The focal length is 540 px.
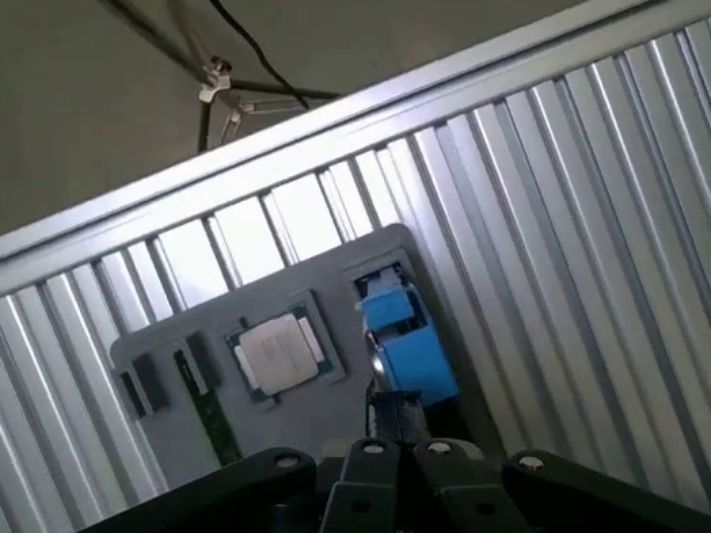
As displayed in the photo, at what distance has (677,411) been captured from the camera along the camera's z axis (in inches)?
13.58

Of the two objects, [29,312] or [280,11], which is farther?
[280,11]

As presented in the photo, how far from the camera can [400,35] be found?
112.4cm

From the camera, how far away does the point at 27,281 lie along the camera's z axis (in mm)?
343

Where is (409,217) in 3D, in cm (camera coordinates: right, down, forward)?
(3.4, -3.1, 34.0)

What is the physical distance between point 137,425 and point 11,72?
115.7cm

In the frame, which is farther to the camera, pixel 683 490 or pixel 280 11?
pixel 280 11

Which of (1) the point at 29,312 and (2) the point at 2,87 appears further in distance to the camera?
(2) the point at 2,87

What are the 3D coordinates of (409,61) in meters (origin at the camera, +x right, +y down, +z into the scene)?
(0.114, -0.436, 1.130)

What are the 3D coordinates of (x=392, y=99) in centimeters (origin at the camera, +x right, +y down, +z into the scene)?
(2.3, -10.5, 33.5)

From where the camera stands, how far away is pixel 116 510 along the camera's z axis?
34.8 cm

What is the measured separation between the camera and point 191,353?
31.6cm

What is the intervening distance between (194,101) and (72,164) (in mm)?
308

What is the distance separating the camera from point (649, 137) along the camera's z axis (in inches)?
13.45

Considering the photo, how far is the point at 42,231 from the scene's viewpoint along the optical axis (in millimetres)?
341

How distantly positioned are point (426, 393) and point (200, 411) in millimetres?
176

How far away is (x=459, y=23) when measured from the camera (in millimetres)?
1121

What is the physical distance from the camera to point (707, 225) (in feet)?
1.109

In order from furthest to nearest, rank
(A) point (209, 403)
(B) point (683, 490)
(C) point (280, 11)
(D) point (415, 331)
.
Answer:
(C) point (280, 11)
(B) point (683, 490)
(A) point (209, 403)
(D) point (415, 331)

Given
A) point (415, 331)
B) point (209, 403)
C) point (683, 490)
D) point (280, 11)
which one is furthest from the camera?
point (280, 11)

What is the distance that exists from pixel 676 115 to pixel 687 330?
0.137 meters

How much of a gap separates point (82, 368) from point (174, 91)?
95.4cm

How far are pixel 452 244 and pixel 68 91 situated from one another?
114.0cm
